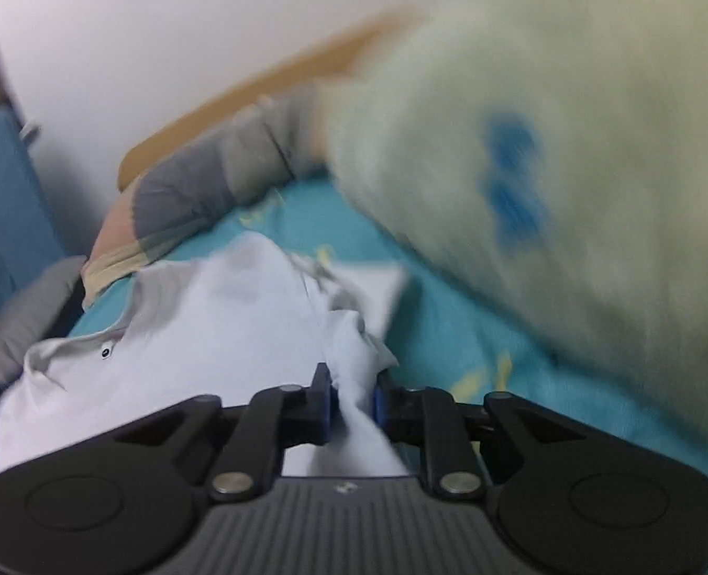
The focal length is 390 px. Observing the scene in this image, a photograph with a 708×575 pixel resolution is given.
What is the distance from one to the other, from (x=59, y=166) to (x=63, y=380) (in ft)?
3.012

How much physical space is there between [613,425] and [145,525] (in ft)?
0.553

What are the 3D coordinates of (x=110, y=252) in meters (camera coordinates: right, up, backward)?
(-0.366, 0.051, -0.505)

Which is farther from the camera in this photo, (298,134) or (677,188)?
(298,134)

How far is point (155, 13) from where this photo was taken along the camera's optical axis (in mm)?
685

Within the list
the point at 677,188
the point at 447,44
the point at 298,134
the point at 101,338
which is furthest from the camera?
the point at 298,134

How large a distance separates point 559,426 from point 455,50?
0.155 metres

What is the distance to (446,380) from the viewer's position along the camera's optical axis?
0.182m

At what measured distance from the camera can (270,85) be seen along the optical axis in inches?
28.81

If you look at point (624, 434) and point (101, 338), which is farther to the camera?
point (101, 338)

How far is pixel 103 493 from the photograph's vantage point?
0.155 feet

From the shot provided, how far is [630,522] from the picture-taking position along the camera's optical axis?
0.131ft

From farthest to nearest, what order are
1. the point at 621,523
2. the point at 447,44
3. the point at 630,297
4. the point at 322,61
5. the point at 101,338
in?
the point at 322,61 → the point at 101,338 → the point at 447,44 → the point at 630,297 → the point at 621,523

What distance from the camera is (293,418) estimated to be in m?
0.089

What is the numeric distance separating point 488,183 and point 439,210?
0.043 m

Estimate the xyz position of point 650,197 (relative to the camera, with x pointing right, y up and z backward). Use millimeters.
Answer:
(90, 27, -91)

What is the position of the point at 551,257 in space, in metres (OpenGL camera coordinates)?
(0.078, 0.012, -0.139)

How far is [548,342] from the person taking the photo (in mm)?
174

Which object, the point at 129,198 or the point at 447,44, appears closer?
the point at 447,44

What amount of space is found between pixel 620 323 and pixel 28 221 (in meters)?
1.134

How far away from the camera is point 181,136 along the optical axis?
0.748 meters

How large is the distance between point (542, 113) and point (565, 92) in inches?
0.50

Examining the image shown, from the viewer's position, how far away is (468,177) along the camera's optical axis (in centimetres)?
16.2
